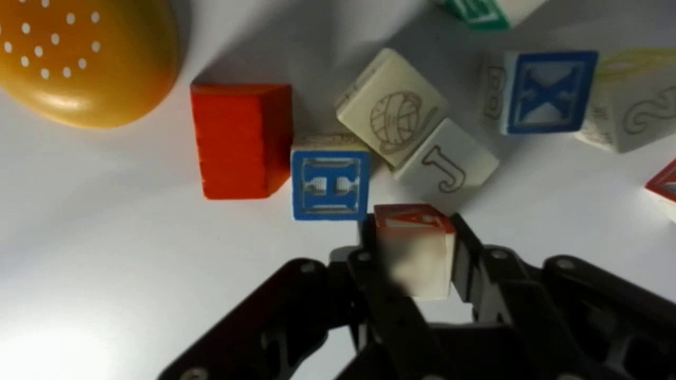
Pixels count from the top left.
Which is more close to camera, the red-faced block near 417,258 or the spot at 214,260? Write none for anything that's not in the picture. red-faced block near 417,258
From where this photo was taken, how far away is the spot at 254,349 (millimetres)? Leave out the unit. 88
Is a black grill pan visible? nope
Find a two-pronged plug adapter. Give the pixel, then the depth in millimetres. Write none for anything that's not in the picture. none
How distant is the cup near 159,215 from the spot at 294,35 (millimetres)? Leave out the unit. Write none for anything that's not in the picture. none
